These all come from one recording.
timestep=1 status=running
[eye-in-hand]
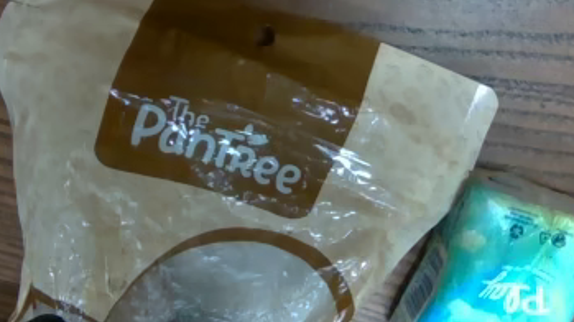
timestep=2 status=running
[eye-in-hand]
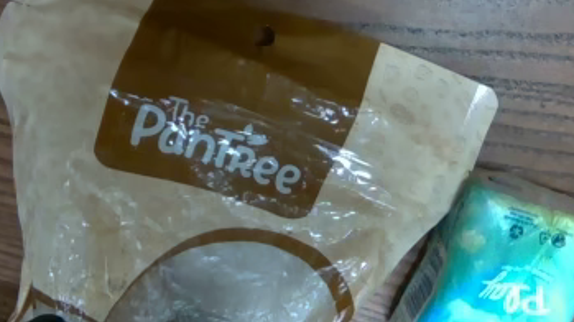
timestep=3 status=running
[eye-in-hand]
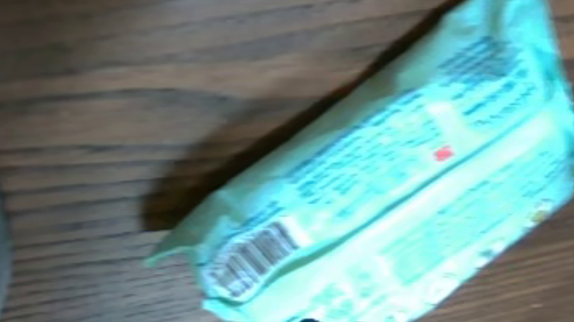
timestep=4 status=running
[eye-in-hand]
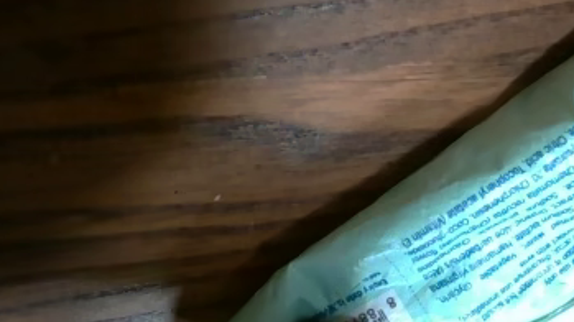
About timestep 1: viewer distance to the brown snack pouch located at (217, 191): 17.4 cm
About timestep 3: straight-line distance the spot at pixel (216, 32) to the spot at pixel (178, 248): 5.7 cm
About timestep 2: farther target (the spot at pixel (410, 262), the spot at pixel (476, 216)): the spot at pixel (410, 262)
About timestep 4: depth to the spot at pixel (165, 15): 7.9 cm
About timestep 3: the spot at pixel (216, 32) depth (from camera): 13.6 cm
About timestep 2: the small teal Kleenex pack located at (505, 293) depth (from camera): 17.2 cm
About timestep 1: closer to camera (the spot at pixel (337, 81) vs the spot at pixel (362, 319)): the spot at pixel (337, 81)
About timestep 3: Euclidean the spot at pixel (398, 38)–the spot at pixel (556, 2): 5.4 cm
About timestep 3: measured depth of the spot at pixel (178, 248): 14.3 cm
